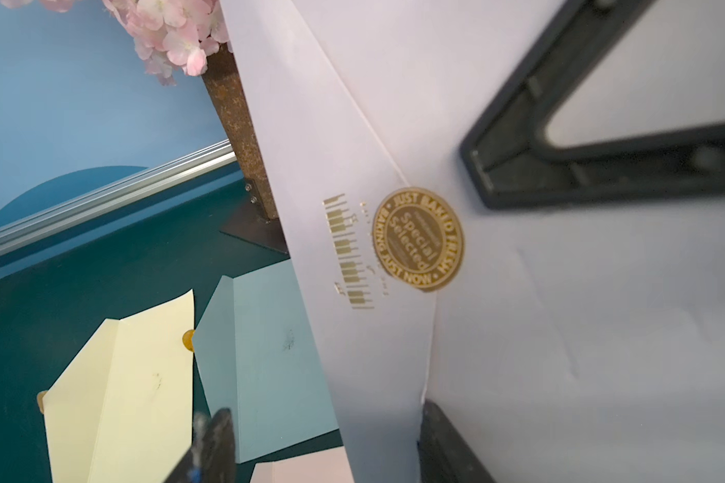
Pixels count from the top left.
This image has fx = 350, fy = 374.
If depth is the z coordinate along the optical axis, pointing away from the lens, is the depth of the envelope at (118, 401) lower than that of the gold seal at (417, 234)?
no
Suppose a depth sensor's output is colored so far things are bright and near things are dark. Which of the gold seal or the envelope shows up darker?
the gold seal
Plotting raw top-origin pixel (x, y) centers on a standard y-up chart, which point sits nearer the chart's top, the gold seal or the envelope?
the envelope
If a robot sorting these two by position mixed up its rule and ordered them left-to-right instead of right-to-left, which comes first, the envelope or the gold seal?
the envelope
Of the two ends of the x-interval covering the envelope and the gold seal, which, right or left, is set by the gold seal?
right
In a y-up frame laid over the photo, is the y component of the offset vector from the envelope toward the gold seal positive or negative?
positive
